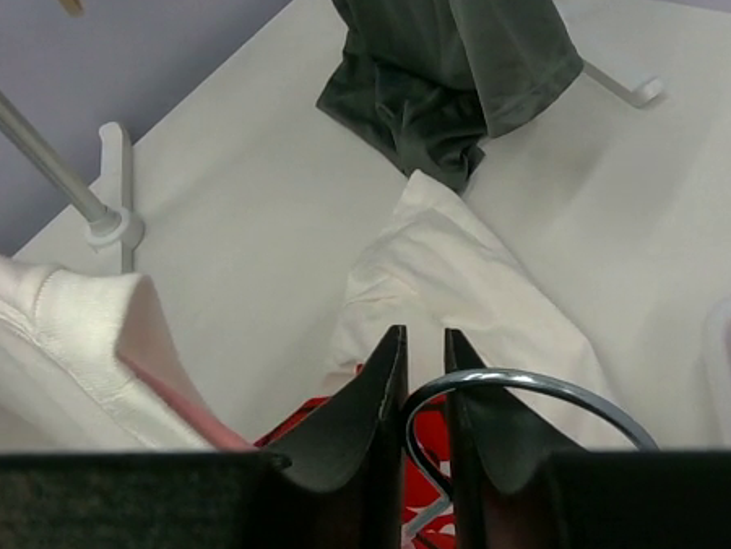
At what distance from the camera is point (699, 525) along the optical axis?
30 millimetres

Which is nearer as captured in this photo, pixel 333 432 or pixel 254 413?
pixel 333 432

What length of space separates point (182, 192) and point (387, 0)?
1.075 ft

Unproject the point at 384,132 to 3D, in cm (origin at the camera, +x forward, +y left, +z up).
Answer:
(69.1, -2.1, 15.5)

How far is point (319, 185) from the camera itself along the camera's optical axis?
2.288ft

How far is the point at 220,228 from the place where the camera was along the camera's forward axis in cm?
70.9

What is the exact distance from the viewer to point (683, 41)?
650mm

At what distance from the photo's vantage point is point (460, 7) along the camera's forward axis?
40.5 cm

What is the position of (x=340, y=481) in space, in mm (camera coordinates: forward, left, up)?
(64, 2, -20)

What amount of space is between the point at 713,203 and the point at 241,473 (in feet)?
1.939

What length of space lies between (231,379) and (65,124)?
0.438 meters

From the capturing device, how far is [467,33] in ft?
1.347

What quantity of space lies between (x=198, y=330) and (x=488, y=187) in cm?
31.6

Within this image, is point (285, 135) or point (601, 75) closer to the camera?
point (601, 75)

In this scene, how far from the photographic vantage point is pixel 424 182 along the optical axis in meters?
0.606

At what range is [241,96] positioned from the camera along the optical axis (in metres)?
0.834

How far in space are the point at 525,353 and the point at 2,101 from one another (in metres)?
0.507

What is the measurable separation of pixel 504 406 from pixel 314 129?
2.266 ft

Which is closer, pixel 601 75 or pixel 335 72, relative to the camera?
pixel 601 75

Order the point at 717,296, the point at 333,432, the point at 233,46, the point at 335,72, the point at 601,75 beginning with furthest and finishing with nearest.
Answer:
the point at 233,46
the point at 335,72
the point at 601,75
the point at 717,296
the point at 333,432

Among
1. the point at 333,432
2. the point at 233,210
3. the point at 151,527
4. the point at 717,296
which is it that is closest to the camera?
the point at 151,527

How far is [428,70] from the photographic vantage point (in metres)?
0.647

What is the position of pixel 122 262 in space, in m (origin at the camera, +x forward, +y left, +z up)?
(0.703, 0.256, 0.013)
